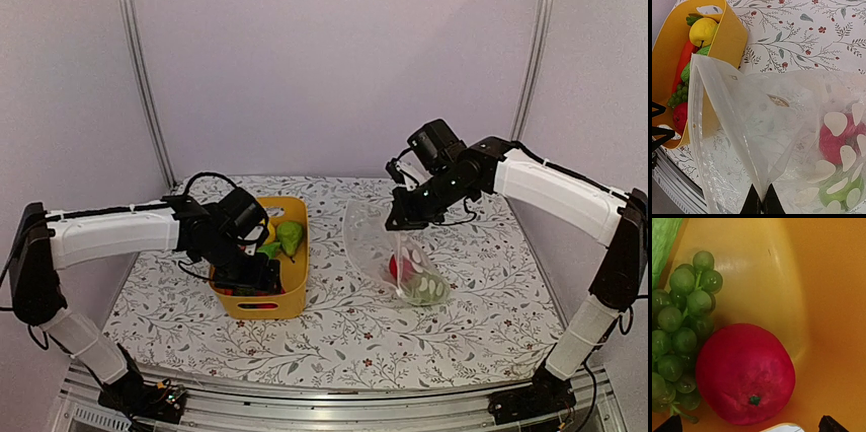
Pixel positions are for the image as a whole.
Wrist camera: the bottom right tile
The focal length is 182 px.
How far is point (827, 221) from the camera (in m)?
0.103
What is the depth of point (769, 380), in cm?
10.5
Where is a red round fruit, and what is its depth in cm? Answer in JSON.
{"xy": [746, 372], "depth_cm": 10.3}
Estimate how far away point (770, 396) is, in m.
0.108
